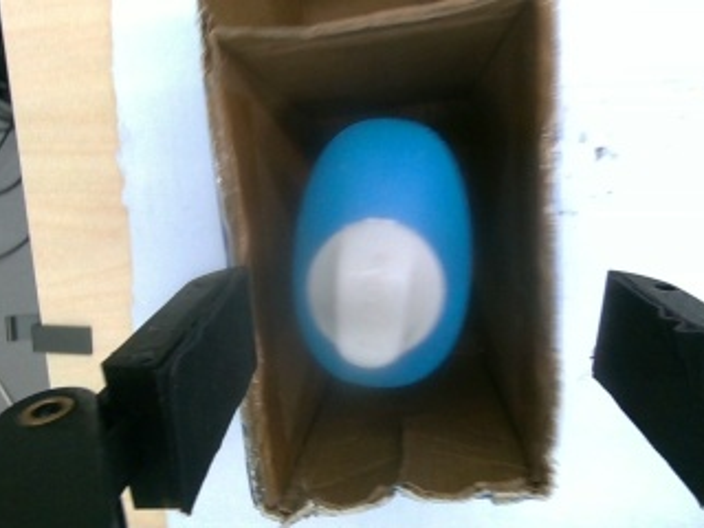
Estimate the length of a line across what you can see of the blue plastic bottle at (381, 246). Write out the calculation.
Actual size ≈ 8.1 cm
Edges: (381, 119), (381, 386)
Apparent size = 386 − 119 = 267 px
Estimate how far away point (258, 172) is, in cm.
15.9
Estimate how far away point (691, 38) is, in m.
0.283
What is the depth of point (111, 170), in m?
0.315
